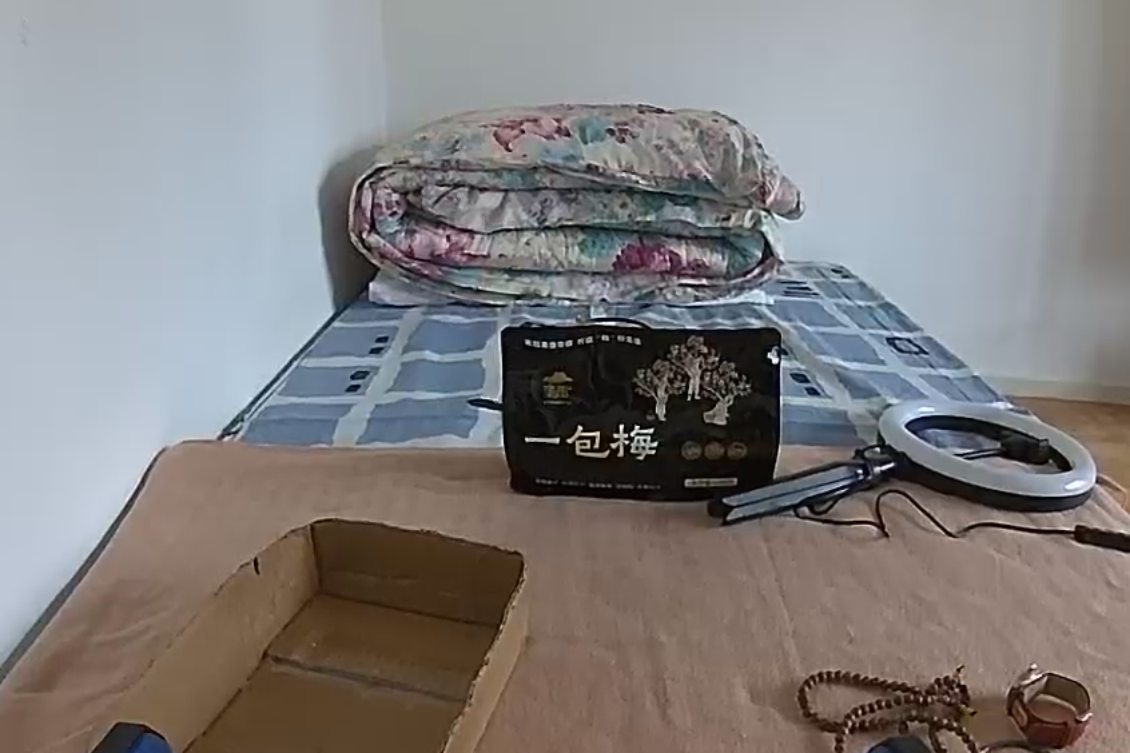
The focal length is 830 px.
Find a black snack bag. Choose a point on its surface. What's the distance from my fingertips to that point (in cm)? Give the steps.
Where the fingertips would meet: pixel (504, 716), depth ~ 13.1 cm
Black snack bag: pixel (611, 409), depth ~ 69.3 cm
Forward = object depth - fingertip depth = 69.3 - 13.1 = 56.2 cm
Right of the fingertips ~ 8.9 cm
Down from the fingertips ~ -11.3 cm
Total distance = sqrt(forward**2 + right**2 + down**2) = sqrt(56.2**2 + 8.9**2 + (-11.3)**2) = 58.0 cm
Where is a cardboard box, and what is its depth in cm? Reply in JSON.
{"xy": [321, 705], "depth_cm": 48.5}
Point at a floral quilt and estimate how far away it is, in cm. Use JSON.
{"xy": [588, 204], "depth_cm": 129.0}
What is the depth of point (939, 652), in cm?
51.3
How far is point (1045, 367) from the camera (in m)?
1.817
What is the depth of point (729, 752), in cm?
45.0
